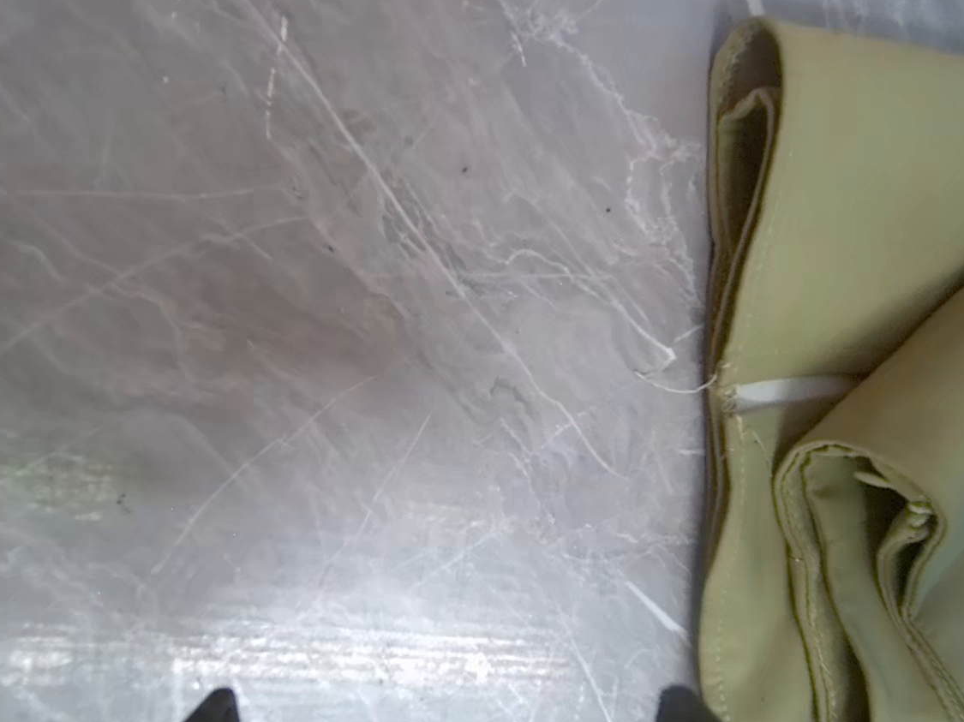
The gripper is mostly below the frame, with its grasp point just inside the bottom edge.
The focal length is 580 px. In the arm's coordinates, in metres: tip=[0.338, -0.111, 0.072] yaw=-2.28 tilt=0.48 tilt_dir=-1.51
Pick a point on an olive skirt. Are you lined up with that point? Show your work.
Olive skirt: at (941, 335)
Where the gripper would land: (378, 572)
Gap right in the image ≈ 0.184 m
Gap up in the image ≈ 0.054 m
Image right, in the arm's axes = (cos(yaw), sin(yaw)) = (cos(-2.28), sin(-2.28)) = (-0.651, -0.759)
Image up, in the arm's axes = (-sin(yaw), cos(yaw)) = (0.759, -0.651)
Move = gap right · image right + gap up · image up = 0.184 · (-0.651, -0.759) + 0.054 · (0.759, -0.651) = (-0.079, -0.175) m
New position = tip + move = (0.338, -0.111) + (-0.079, -0.175) = (0.259, -0.286) m
Length of the move = √((-0.079)² + (-0.175)²) = 0.192 m
Lined up (within 0.02 m)? 0.192 ≥ 0.02, so no
